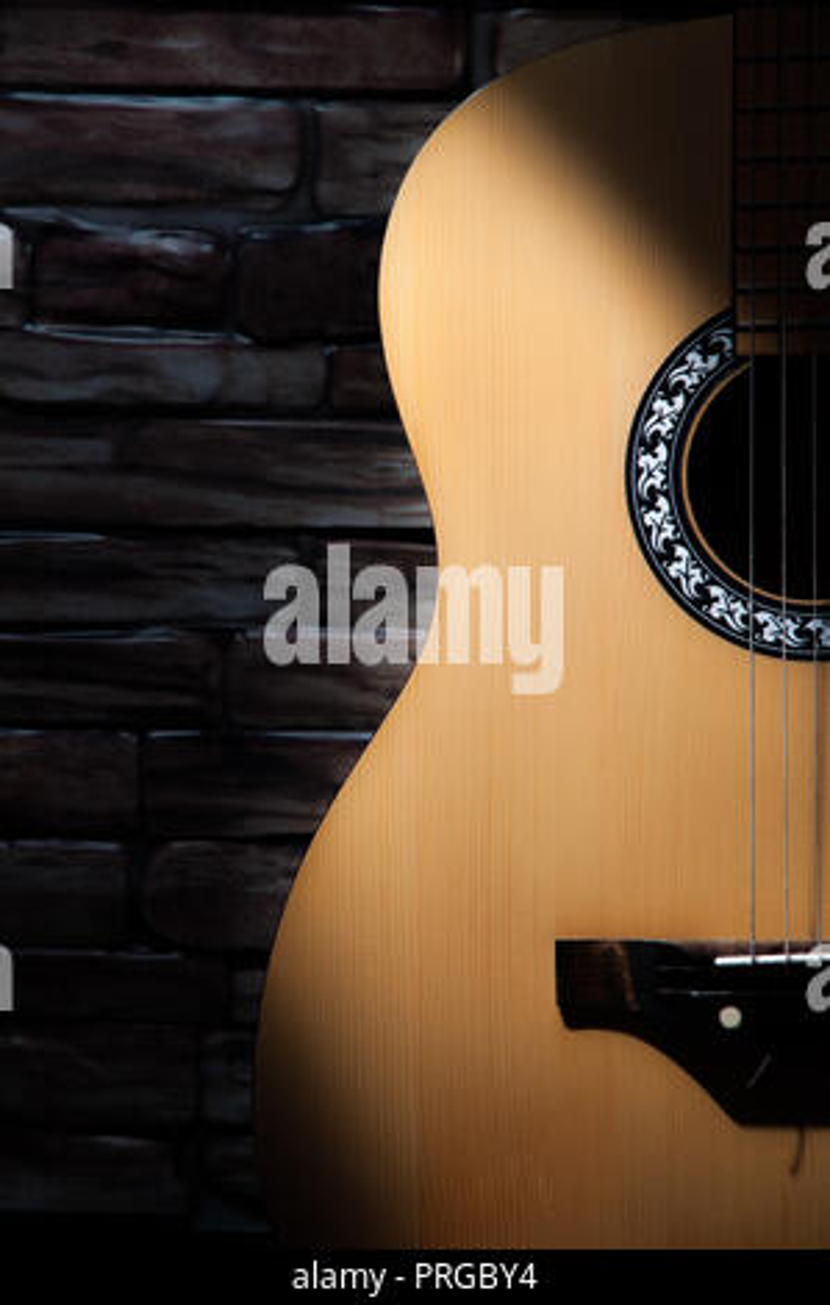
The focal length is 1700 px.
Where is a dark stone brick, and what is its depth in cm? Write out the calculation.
Pixel: (242, 781)
Edge pixels: (145, 789), (348, 773)
Apparent span = sqrt((348 - 145)^2 + (789 - 773)^2) = 204 px
True span: about 8.0 cm
Distance from the camera = focal length * true span / apparent span = 1700 * 8.0 / 204 = 66.7 cm
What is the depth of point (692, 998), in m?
0.542
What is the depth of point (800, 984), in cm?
54.1
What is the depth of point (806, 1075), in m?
0.539
